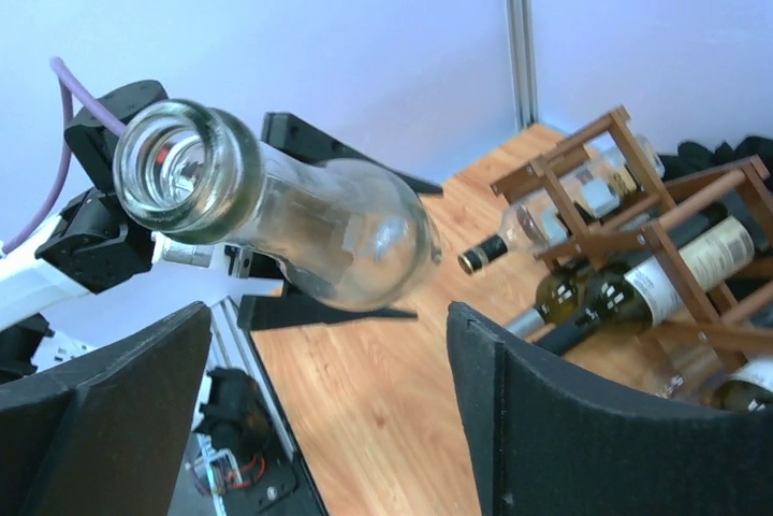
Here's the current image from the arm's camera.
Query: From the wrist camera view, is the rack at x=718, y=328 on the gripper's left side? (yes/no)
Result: No.
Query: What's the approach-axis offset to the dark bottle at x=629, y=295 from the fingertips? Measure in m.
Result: 0.174 m.
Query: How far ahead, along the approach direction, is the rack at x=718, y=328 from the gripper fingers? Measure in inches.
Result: 5.0 in forward.
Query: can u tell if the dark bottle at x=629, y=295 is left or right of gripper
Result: Right, that's it.
